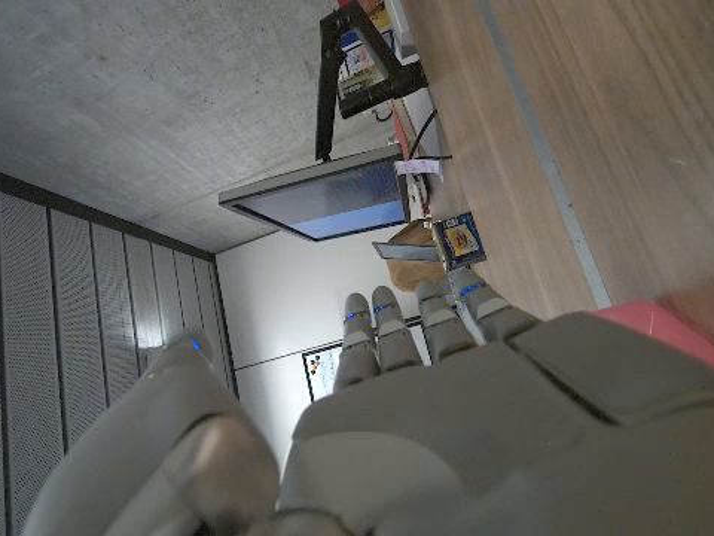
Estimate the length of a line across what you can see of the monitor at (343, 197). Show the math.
Actual size ≈ 35.0 cm
Edge pixels: (257, 219), (405, 182)
Size in the image = sqrt((405 - 257)^2 + (219 - 182)^2) = 153 px
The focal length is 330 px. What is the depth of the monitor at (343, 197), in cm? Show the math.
Distance from the camera = focal length * actual size / size in the image = 330 * 35.0 / 153 = 75.5 cm
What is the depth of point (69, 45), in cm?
93.7
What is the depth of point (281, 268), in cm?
244.7
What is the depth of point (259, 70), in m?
1.167
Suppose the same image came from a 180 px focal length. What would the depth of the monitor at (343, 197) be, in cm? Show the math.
Distance from the camera = focal length * actual size / size in the image = 180 * 35.0 / 153 = 41.2 cm
